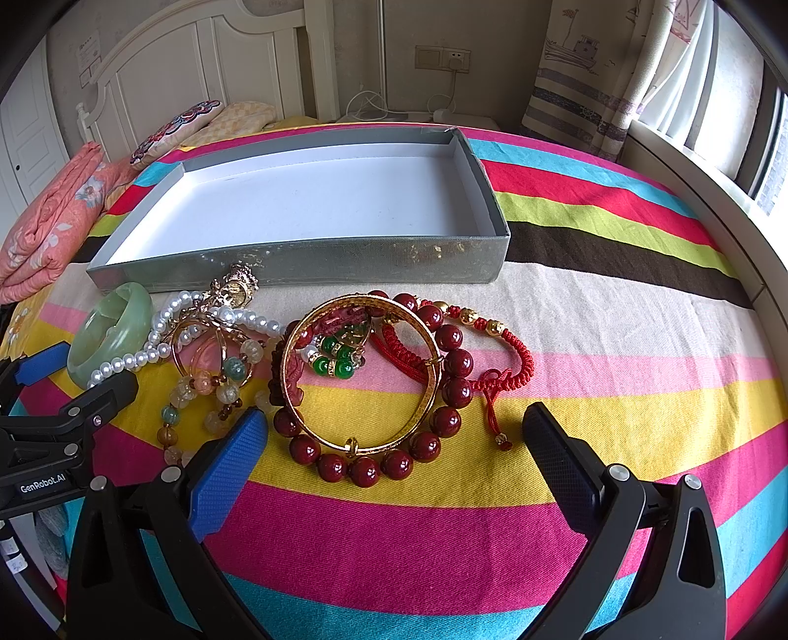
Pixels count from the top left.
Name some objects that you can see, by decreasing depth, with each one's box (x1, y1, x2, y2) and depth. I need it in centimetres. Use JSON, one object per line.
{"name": "patterned pillow", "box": [180, 101, 277, 148], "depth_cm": 69.7}
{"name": "gray box", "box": [87, 125, 510, 292], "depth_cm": 19.9}
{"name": "multicolored bead bracelet", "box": [149, 264, 282, 465], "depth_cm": 12.6}
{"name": "pearl necklace", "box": [88, 290, 283, 388], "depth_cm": 12.0}
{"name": "red braided bracelet", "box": [371, 294, 534, 450], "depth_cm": 11.7}

